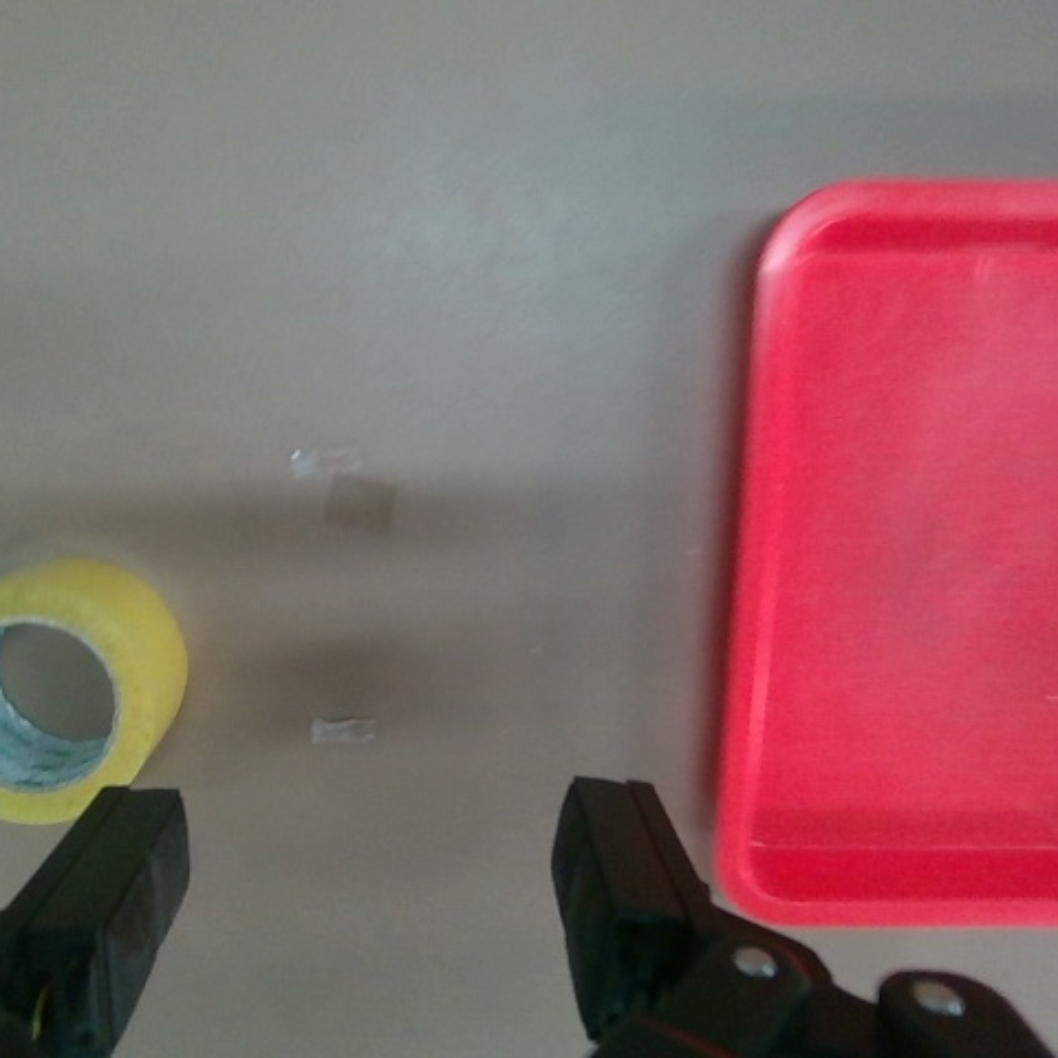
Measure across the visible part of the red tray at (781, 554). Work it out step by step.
Physical size: about 33.3 cm
Edges: (923, 181), (923, 924)
Apparent size = 924 - 181 = 743 px
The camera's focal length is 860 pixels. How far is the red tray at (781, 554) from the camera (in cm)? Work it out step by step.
Depth = focal length * physical size / apparent size = 860 * 33.3 / 743 = 38.5 cm
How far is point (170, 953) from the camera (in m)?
0.435
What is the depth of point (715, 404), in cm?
37.8
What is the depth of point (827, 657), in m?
0.401
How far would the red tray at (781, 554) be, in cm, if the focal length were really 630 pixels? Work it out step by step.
Depth = focal length * physical size / apparent size = 630 * 33.3 / 743 = 28.2 cm
